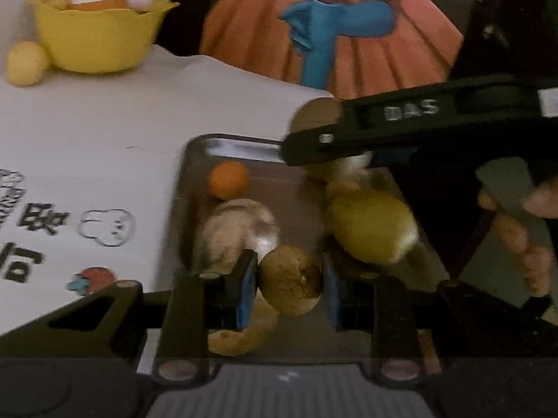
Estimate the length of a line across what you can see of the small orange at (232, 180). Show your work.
Actual size ≈ 3.3 cm
Endpoints: (208, 180), (249, 180)
Apparent size = 249 - 208 = 41 px
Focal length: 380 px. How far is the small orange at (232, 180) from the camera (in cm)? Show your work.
Depth = focal length * actual size / apparent size = 380 * 3.3 / 41 = 30.6 cm
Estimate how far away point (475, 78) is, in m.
0.140
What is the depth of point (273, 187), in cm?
34.4
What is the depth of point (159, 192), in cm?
29.7
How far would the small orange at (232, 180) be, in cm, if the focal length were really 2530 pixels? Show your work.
Depth = focal length * actual size / apparent size = 2530 * 3.3 / 41 = 203.6 cm
